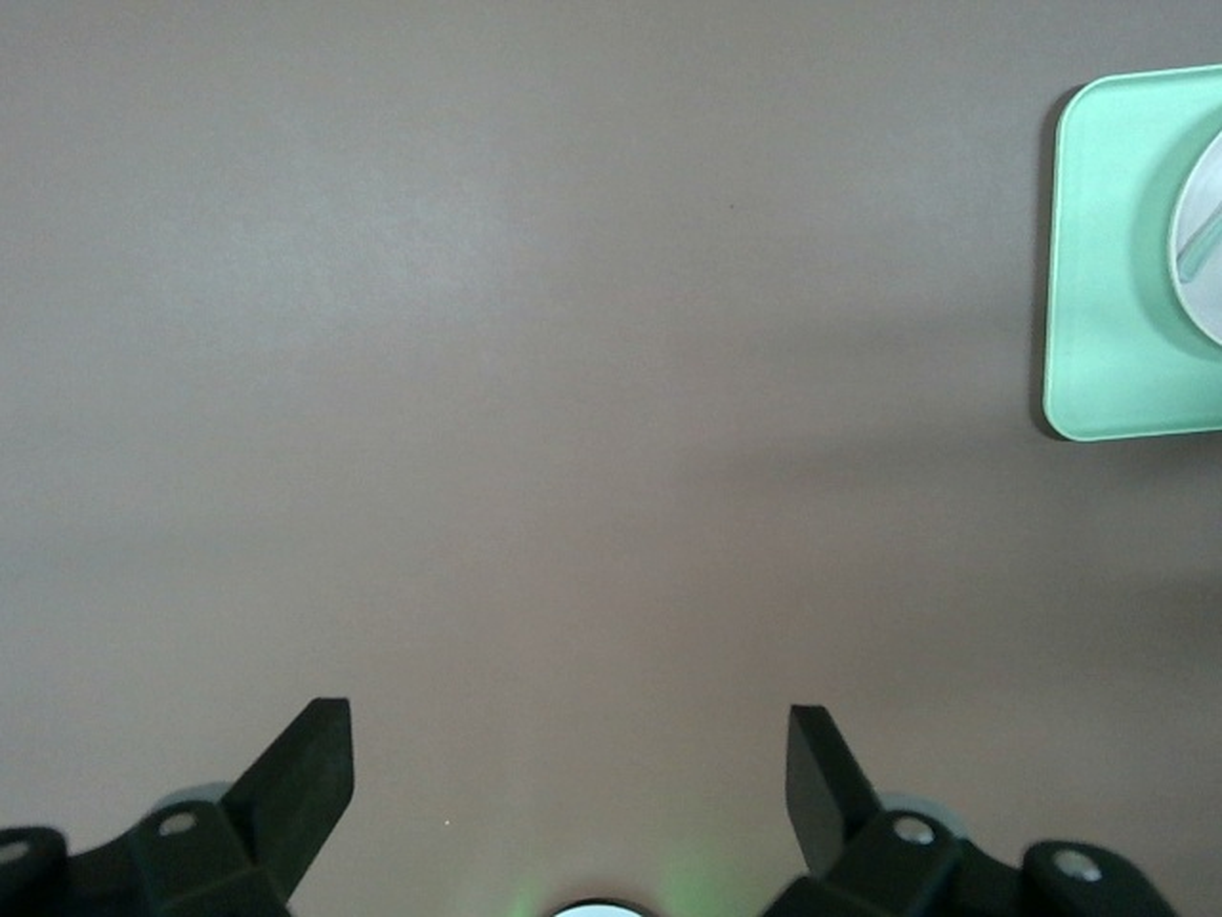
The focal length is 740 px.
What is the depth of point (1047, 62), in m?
0.53
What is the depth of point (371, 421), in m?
0.60
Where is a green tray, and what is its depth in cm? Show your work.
Pixel: (1131, 367)
Edges: (1133, 75), (1133, 436)
Apparent span = 436 - 75 = 361 px
Physical span ~ 26.6 cm
Depth = focal length * physical span / apparent span = 740 * 26.6 / 361 = 54.5 cm
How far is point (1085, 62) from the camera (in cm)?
52.8
